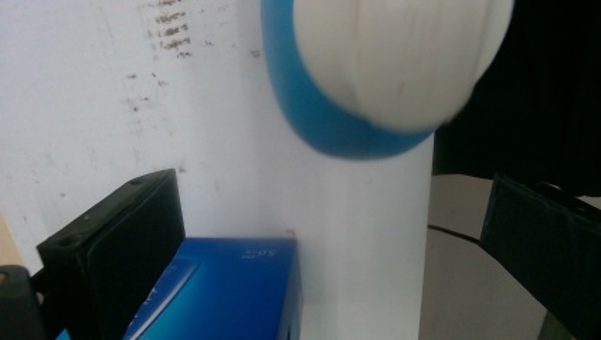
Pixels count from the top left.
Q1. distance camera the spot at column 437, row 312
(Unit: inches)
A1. 46.9 in.

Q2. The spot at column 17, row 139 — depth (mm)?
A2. 335 mm.

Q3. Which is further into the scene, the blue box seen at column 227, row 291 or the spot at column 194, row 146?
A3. The spot at column 194, row 146.

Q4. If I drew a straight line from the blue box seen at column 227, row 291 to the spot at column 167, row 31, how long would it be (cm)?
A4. 24.1 cm.

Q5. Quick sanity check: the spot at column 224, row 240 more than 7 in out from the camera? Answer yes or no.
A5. Yes.

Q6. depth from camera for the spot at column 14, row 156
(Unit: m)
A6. 0.343 m.

